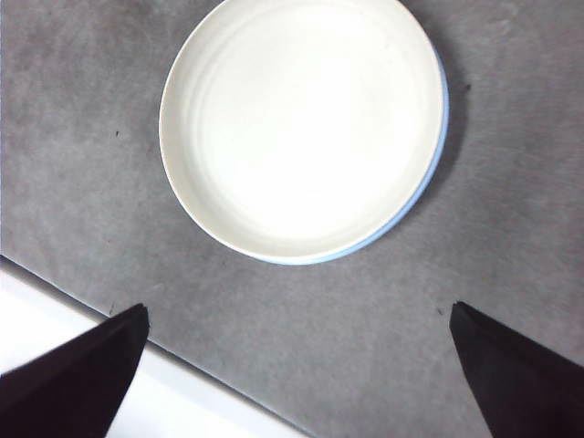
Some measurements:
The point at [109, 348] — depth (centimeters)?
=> Approximately 10.1 cm.
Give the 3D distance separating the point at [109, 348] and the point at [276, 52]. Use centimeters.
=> Approximately 26.9 cm.
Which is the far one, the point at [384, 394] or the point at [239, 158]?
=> The point at [239, 158].
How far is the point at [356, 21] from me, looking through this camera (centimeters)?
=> Approximately 29.5 cm.
